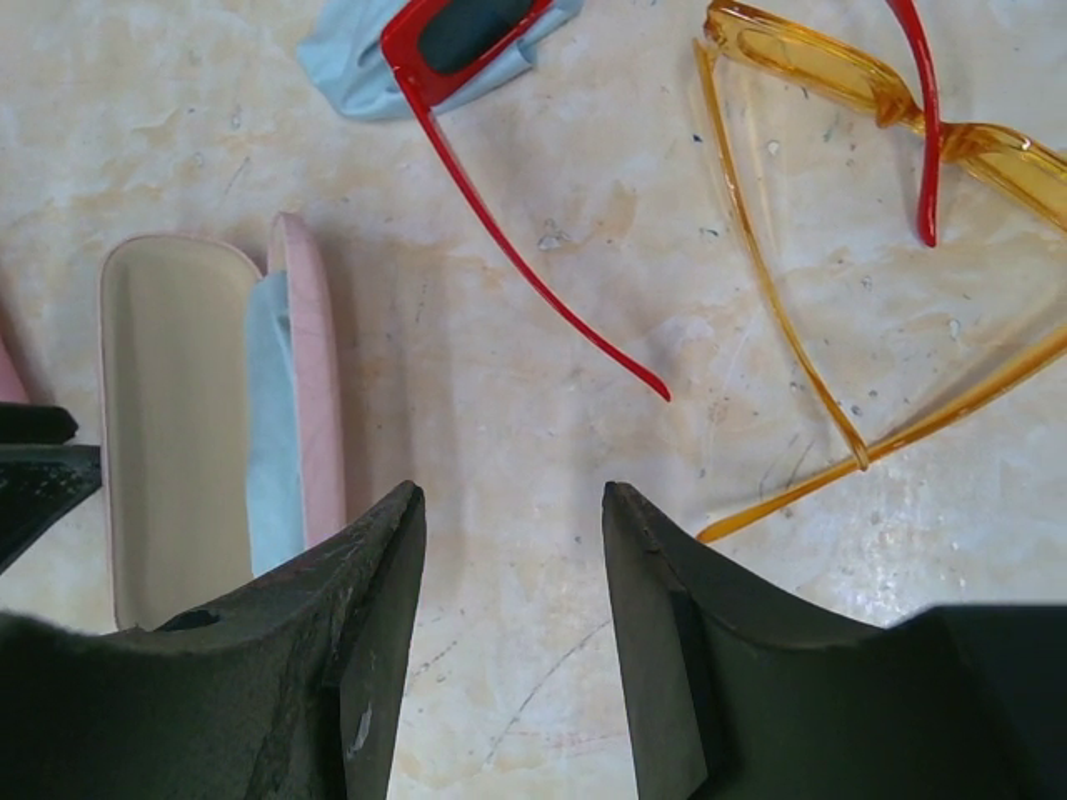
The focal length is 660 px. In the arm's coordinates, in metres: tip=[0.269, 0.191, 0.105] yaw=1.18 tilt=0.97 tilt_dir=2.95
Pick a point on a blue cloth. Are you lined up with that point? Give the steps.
Blue cloth: at (342, 59)
Spot straight below the gripper: (590, 479)
Offset right in the picture ≈ -0.097 m
Offset up in the picture ≈ 0.165 m
Picture right, in the arm's axes = (cos(yaw), sin(yaw)) = (cos(1.18), sin(1.18)) = (0.381, 0.925)
Picture up, in the arm's axes = (-sin(yaw), cos(yaw)) = (-0.925, 0.381)
Move = offset right × picture right + offset up × picture up = -0.097 × (0.381, 0.925) + 0.165 × (-0.925, 0.381) = (-0.190, -0.027) m
New position = tip + move = (0.269, 0.191) + (-0.190, -0.027) = (0.079, 0.164) m
Distance to move = √((-0.190)² + (-0.027)²) = 0.192 m
Lined up (within 0.02 m)? 0.192 ≥ 0.02, so no
